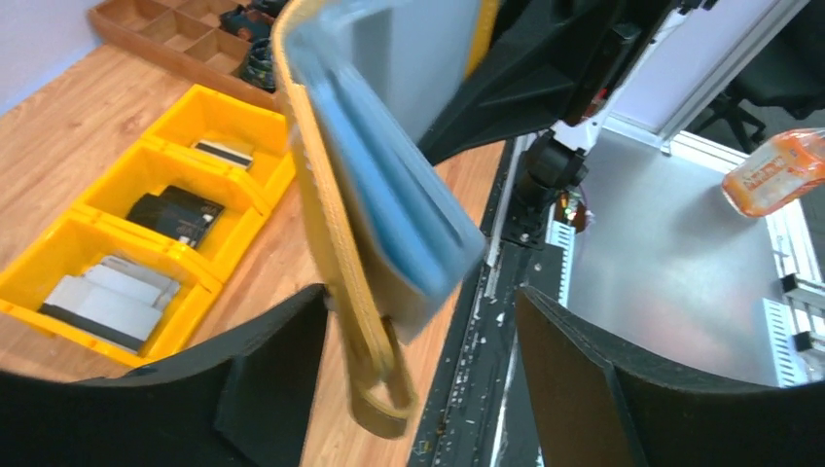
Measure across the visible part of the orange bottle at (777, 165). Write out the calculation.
Physical size: about 10.6 cm
Opposite edges: (763, 144), (798, 197)
Size in pixels = sqrt((798 - 763)^2 + (197 - 144)^2) = 64 px
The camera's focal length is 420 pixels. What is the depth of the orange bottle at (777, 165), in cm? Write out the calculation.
Depth = focal length * physical size / size in pixels = 420 * 10.6 / 64 = 69.6 cm
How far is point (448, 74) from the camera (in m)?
0.151
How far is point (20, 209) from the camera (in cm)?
53.0
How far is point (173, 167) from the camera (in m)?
0.541
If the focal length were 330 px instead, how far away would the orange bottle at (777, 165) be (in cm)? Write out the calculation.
Depth = focal length * physical size / size in pixels = 330 * 10.6 / 64 = 54.7 cm
